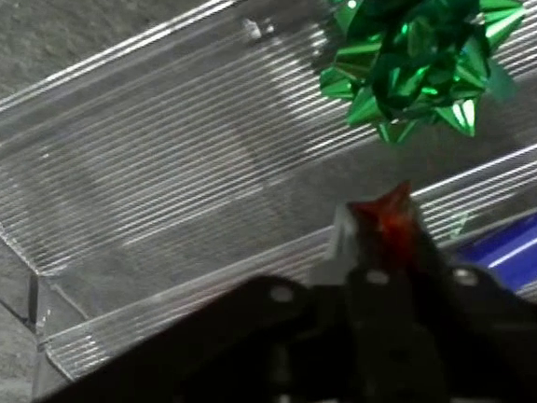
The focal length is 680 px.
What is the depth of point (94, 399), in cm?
9.3
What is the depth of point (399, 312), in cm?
11.3
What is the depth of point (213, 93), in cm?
24.8
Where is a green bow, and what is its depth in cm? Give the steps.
Pixel: (417, 55)
Edges: (333, 53), (508, 38)
Span in the image = √((508 - 333)² + (53 - 38)²) = 176 px
Physical span ≈ 5.8 cm
Distance = focal length · physical span / span in the image = 680 · 5.8 / 176 = 22.4 cm
